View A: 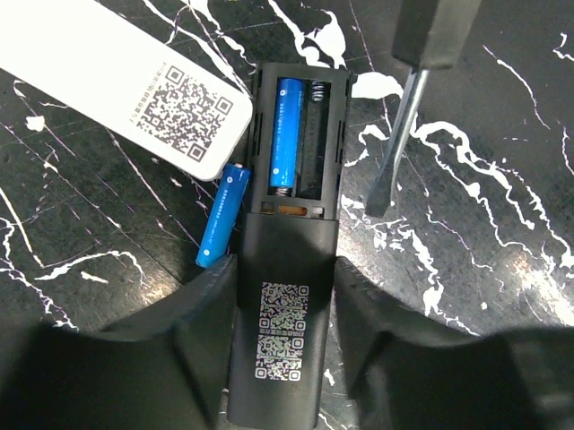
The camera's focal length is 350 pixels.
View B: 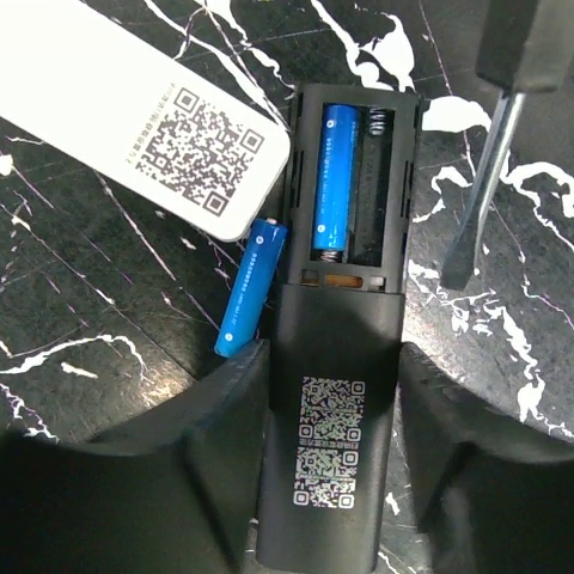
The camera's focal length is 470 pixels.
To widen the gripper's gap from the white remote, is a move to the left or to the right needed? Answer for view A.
Right
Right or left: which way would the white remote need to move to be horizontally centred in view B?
Right
